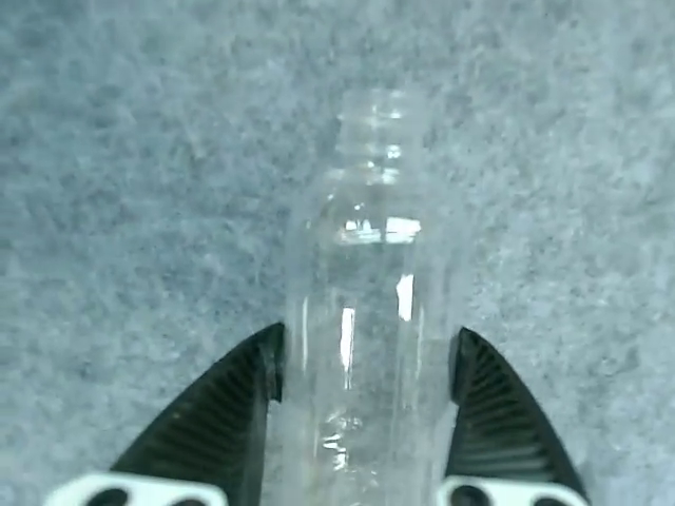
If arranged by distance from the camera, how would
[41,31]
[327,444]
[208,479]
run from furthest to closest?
[327,444] > [41,31] > [208,479]

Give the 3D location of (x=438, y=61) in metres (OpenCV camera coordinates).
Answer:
(0.022, -0.046, 0.115)

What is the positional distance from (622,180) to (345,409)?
97 mm

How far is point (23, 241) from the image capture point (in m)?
0.124

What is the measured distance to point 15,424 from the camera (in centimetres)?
13.8

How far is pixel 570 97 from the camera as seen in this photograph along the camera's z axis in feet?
0.390

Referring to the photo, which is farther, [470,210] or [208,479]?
[470,210]

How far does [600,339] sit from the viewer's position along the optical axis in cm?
13.8

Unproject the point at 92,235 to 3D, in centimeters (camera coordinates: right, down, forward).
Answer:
(-6.6, -0.5, 12.4)

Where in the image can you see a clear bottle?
(370, 306)

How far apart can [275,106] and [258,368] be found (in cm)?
6.3

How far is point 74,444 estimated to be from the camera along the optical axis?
5.53 inches

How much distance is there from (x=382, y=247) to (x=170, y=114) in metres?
0.062

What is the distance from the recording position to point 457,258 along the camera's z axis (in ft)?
0.424

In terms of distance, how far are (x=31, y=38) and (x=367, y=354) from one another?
113mm

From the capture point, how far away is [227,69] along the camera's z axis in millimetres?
114

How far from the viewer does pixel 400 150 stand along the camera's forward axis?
0.120 m
